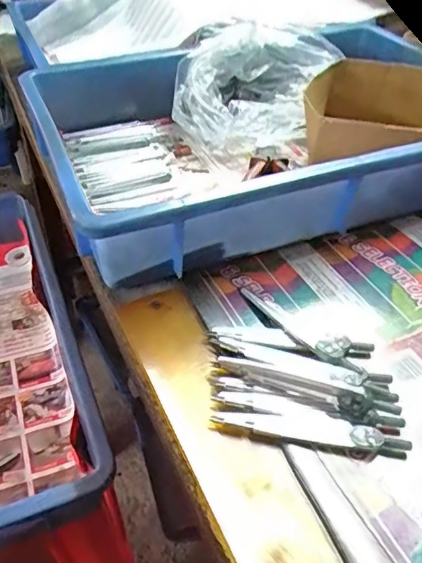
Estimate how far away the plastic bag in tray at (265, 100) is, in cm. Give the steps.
Endpoints: (183, 59), (344, 59)
True size ~ 17.3 cm
Apparent size = 344 - 183 = 161 px
Focal length ~ 500 px
Distance from the camera = focal length * true size / apparent size = 500 * 17.3 / 161 = 53.7 cm
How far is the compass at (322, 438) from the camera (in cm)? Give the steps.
Endpoints: (212, 414), (411, 450)
True size ~ 11.8 cm
Apparent size = sqrt((411 - 212)**2 + (450 - 414)**2) = 202 px
Distance from the camera = focal length * true size / apparent size = 500 * 11.8 / 202 = 29.2 cm
